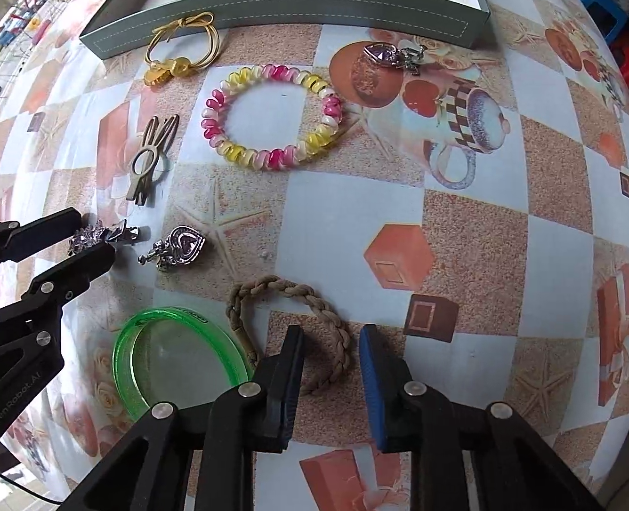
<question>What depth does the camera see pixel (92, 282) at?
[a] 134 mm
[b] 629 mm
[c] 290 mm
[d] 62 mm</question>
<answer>a</answer>
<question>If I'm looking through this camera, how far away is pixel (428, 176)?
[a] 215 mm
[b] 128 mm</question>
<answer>b</answer>
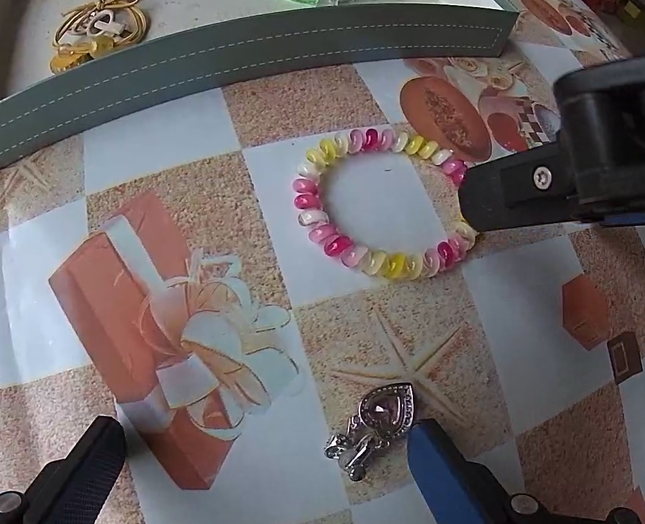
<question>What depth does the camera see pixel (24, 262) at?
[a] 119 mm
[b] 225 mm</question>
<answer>a</answer>
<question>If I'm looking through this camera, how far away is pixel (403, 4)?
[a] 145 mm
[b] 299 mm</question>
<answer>a</answer>
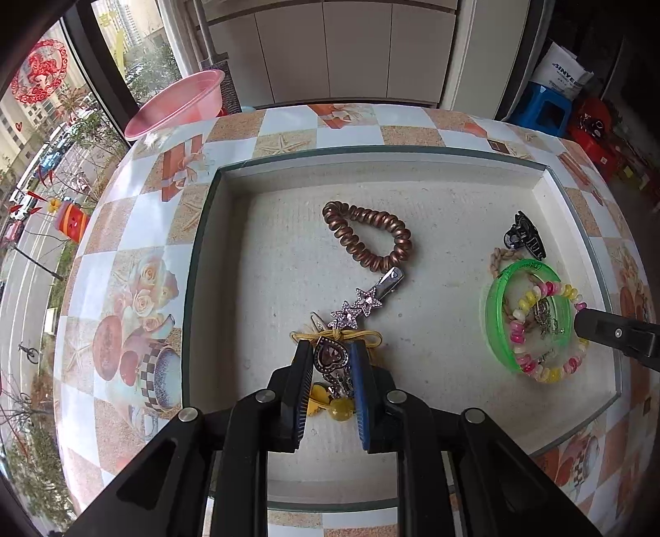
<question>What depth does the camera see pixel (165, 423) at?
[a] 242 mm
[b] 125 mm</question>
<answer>b</answer>
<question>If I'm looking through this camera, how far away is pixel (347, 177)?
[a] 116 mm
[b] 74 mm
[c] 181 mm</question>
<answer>c</answer>
